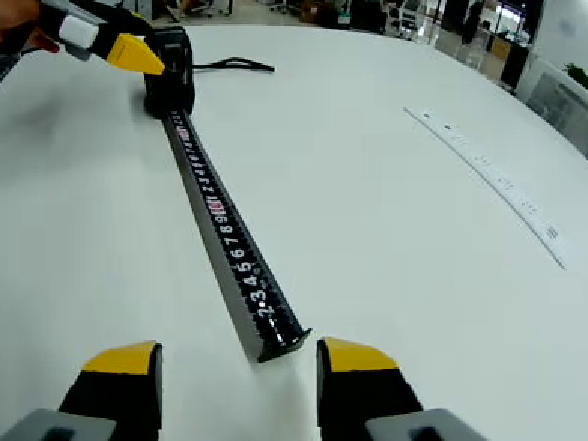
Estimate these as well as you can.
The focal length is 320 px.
Query: What is the depth value of the surface at column 477, row 203 (cm)?
Result: 28.9 cm.
Query: Is the surface at column 361, row 109 further away from the camera than the surface at column 164, row 417? Answer yes or no.
Result: Yes.
Query: What depth does the camera see the surface at column 42, row 100 at (cm)?
Result: 28.4 cm.
Query: Along the viewing direction, how far away is the surface at column 307, row 292 (cm)?
Result: 18.8 cm.
Query: What's the distance from my viewpoint to the surface at column 68, row 205 (cm)?
Result: 19.0 cm.
Query: Camera-to-surface at column 33, row 241 range (cm)?
Result: 16.2 cm.
Query: Based on this photo, what's the distance between the surface at column 164, row 417 and the surface at column 307, row 292 (cm)?
Result: 10.7 cm.
Query: Between the surface at column 477, row 203 and the surface at column 33, row 241, what's the distance (cm)?
Result: 38.6 cm.
